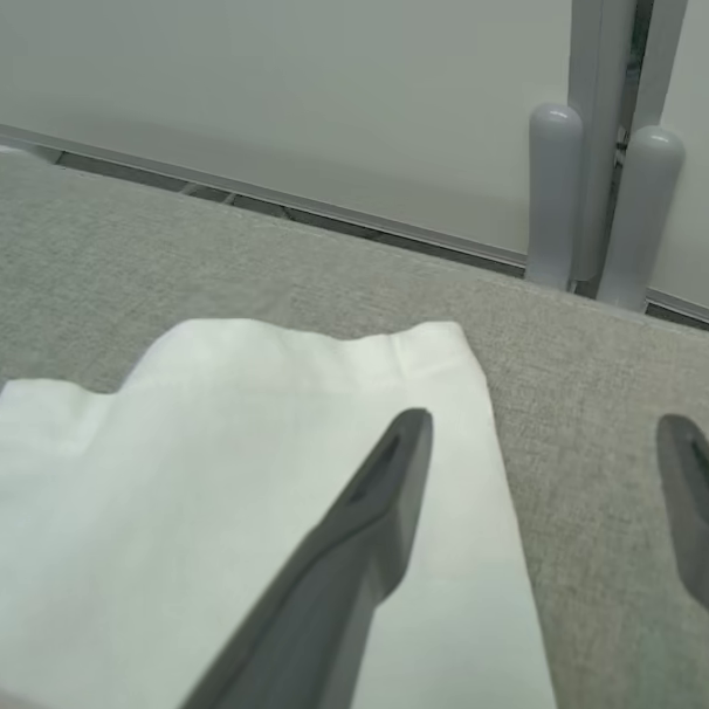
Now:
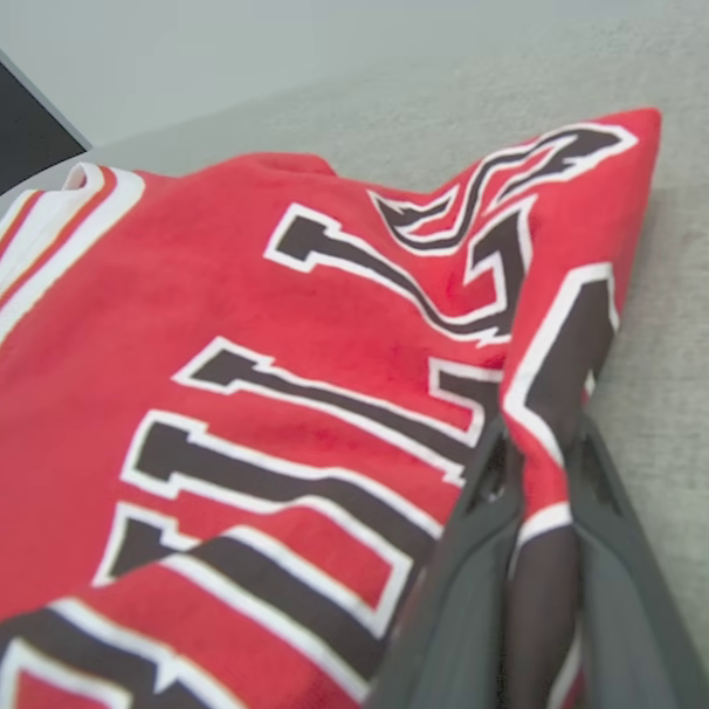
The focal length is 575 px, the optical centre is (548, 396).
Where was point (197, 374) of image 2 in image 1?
out of view
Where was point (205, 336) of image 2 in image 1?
out of view
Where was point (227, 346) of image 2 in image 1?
out of view
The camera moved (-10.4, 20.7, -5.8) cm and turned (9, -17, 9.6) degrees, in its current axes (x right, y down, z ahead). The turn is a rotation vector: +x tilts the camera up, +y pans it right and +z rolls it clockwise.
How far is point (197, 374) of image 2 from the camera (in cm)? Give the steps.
Match in image 1: out of view, so can't triangulate
Depth ≈ 12.4 cm
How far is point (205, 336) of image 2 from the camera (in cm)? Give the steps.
Match in image 1: out of view, so can't triangulate
Depth ≈ 12.9 cm
